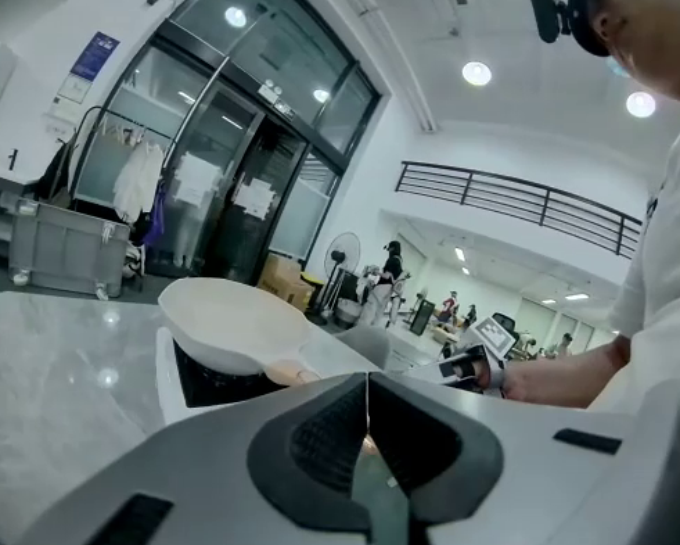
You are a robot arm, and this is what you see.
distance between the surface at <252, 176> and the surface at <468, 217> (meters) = 3.6
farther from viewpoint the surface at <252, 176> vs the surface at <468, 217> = surface at <468, 217>
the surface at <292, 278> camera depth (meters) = 3.2
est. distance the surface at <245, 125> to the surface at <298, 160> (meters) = 0.9
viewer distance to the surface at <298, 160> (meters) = 3.0
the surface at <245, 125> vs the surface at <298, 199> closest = surface at <245, 125>
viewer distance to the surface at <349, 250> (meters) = 3.2
